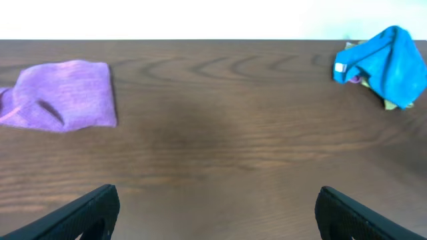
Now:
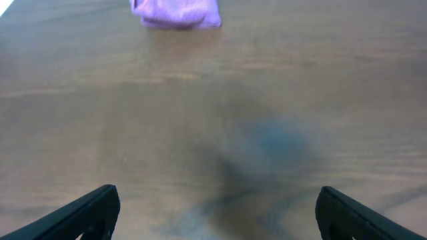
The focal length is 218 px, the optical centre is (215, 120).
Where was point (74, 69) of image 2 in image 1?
out of view
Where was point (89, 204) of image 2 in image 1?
on the gripper
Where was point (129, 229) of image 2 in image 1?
out of view
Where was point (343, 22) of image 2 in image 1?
[233, 125]
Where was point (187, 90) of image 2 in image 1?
hidden
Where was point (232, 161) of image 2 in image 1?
out of view
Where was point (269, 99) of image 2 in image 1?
[166, 223]
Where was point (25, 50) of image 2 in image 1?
out of view
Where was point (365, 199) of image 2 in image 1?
out of view
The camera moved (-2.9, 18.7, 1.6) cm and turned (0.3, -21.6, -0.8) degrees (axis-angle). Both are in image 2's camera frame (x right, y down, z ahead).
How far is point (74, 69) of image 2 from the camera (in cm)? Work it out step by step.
In image 1: out of view, so can't triangulate
Depth ≈ 40.4 cm
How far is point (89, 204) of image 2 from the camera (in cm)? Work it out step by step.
In image 1: it moves with the camera, so can't triangulate
Depth ≈ 7.5 cm
